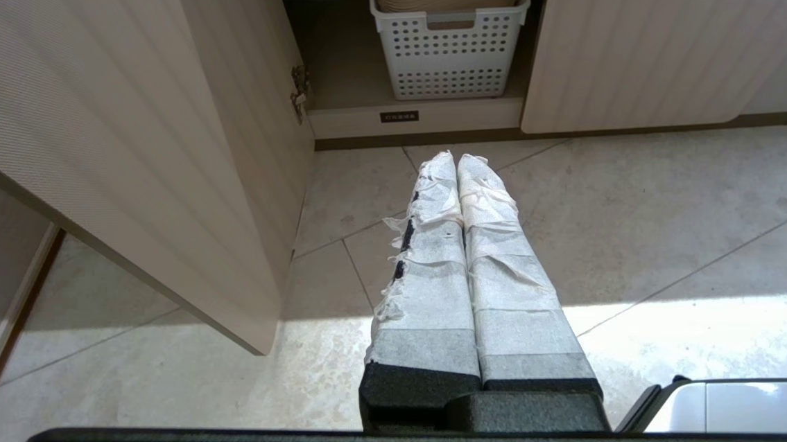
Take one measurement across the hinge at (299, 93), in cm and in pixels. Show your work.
Real size ≈ 10.7 cm
Opposite edges: (299, 124), (300, 65)
Size in the image = √((300 - 299)² + (124 - 65)²) = 59 px
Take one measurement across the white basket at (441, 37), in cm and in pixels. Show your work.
Real size ≈ 24.2 cm
Opposite edges: (383, 49), (524, 21)
Size in the image = √((524 - 383)² + (49 - 21)²) = 144 px
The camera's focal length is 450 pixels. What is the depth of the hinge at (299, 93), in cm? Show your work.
Distance from the camera = focal length × real size / size in the image = 450 × 10.7 / 59 = 81.6 cm
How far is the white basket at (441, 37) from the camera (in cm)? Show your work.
Distance from the camera = focal length × real size / size in the image = 450 × 24.2 / 144 = 75.6 cm
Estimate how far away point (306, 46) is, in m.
1.00
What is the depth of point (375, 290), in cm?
77.0
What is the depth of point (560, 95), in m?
0.79
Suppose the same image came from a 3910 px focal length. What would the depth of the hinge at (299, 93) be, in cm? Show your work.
Distance from the camera = focal length × real size / size in the image = 3910 × 10.7 / 59 = 709.1 cm
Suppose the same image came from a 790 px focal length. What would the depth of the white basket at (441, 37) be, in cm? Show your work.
Distance from the camera = focal length × real size / size in the image = 790 × 24.2 / 144 = 132.8 cm
